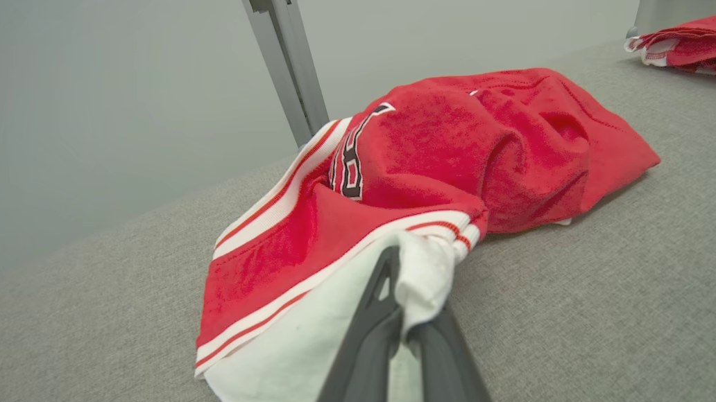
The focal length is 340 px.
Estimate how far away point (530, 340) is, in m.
0.166
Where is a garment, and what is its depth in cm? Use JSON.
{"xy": [478, 154], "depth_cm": 18.0}
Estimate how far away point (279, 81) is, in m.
0.577
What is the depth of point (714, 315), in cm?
16.4
